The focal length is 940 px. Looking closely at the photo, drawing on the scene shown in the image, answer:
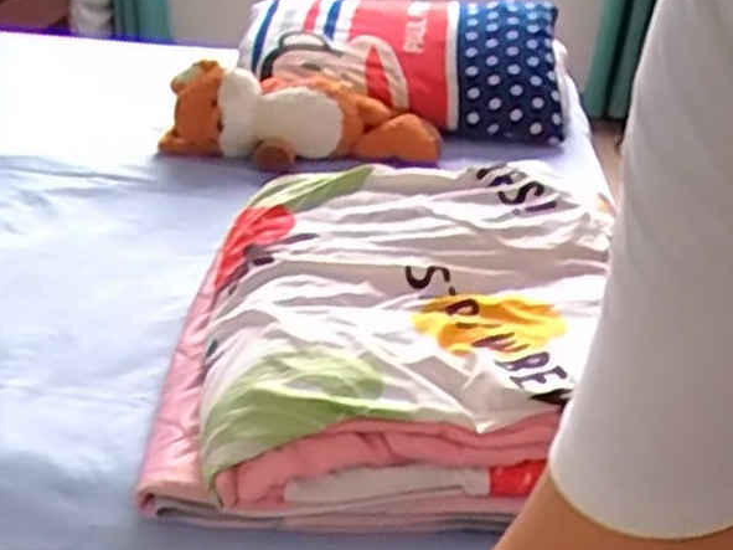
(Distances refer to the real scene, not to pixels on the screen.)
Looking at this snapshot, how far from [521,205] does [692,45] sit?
0.93 meters

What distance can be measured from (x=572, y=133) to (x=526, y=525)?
140.9cm

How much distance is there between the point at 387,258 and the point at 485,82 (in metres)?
0.71

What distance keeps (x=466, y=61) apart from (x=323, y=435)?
1046 millimetres

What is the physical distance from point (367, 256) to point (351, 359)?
0.755ft

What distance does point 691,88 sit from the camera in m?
0.27

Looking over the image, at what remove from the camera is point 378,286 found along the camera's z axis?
3.440 ft

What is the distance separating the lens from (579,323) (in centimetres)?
97.4

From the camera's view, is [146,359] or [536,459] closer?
[536,459]

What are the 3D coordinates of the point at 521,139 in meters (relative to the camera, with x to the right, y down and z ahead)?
(0.267, -0.233, 1.644)

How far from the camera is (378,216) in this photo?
115.8cm

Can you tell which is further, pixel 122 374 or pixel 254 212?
pixel 254 212

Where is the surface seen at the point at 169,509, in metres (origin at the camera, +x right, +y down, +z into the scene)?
(-0.175, 0.209, 0.833)

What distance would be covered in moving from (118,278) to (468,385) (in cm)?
54.5

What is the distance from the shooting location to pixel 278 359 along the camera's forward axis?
873 millimetres

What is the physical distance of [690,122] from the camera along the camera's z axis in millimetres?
274

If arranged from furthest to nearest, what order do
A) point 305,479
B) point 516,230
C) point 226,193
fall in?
1. point 226,193
2. point 516,230
3. point 305,479

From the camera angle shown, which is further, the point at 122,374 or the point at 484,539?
the point at 122,374

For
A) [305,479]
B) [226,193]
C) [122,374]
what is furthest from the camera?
[226,193]

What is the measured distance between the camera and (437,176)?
1227mm

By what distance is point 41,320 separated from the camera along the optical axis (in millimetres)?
1111

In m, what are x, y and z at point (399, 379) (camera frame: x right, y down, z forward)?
(0.030, 0.095, 0.861)

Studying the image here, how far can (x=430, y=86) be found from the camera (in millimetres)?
1686
